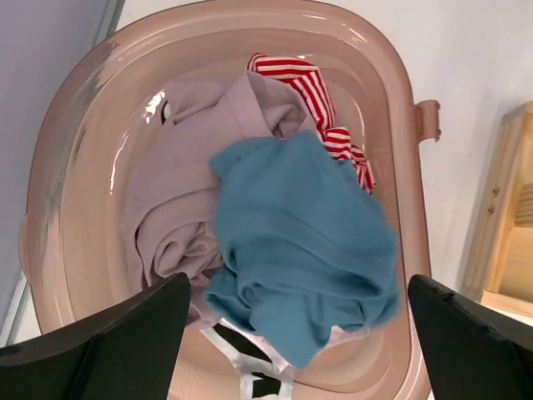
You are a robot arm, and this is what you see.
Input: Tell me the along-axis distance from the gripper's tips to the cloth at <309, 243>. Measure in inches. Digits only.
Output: 3.9
